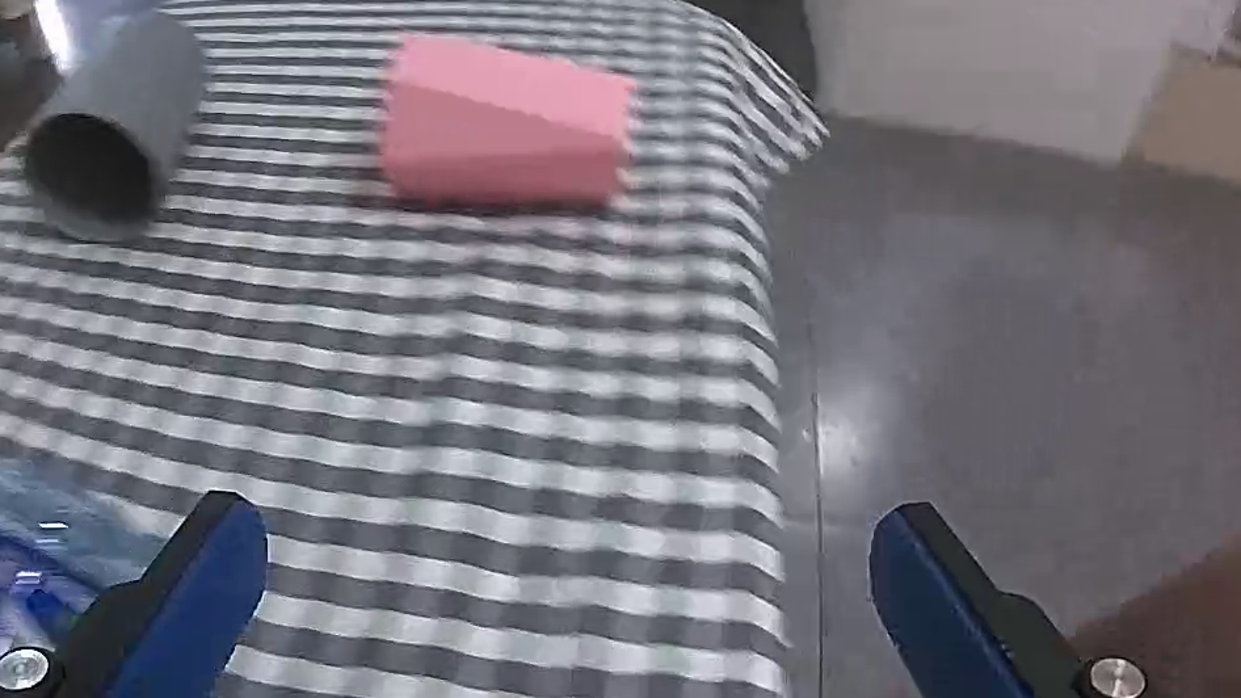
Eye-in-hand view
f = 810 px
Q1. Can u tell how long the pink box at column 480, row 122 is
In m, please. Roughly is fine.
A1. about 0.10 m

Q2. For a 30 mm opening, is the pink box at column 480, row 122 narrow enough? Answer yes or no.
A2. no

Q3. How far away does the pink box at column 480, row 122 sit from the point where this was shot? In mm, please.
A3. about 308 mm

